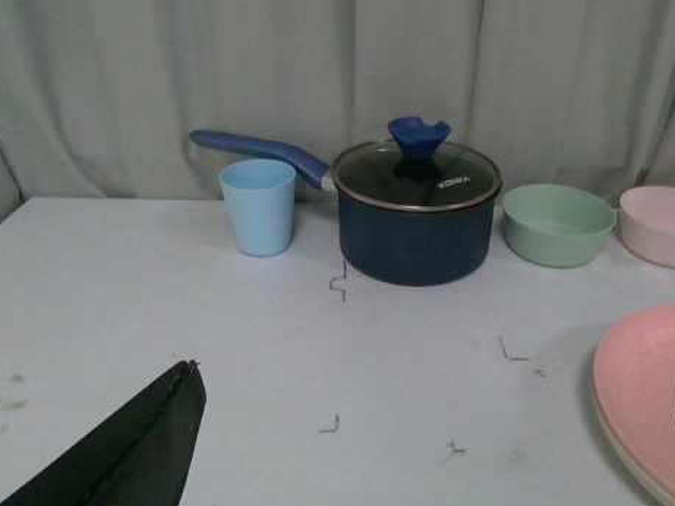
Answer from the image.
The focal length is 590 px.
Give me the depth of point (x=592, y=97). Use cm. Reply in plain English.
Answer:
Measured from the camera, point (x=592, y=97) is 61.2 centimetres away.
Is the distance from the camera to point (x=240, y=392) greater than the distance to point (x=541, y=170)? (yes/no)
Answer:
no
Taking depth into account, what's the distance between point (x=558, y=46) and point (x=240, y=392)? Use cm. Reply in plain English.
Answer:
Measured in 3D, the distance from point (x=558, y=46) to point (x=240, y=392) is 44.4 centimetres.
